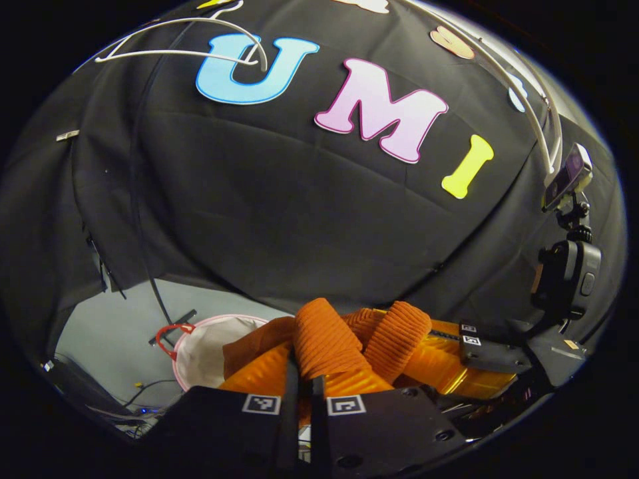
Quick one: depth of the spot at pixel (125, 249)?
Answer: Close to 67.3 centimetres.
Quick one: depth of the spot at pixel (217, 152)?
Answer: Close to 50.7 centimetres.
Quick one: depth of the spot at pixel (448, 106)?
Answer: Close to 42.9 centimetres.
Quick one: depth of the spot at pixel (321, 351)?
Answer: Close to 10.4 centimetres.
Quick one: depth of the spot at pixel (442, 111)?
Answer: Close to 44.3 centimetres.
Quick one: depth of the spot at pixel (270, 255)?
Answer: Close to 78.1 centimetres.
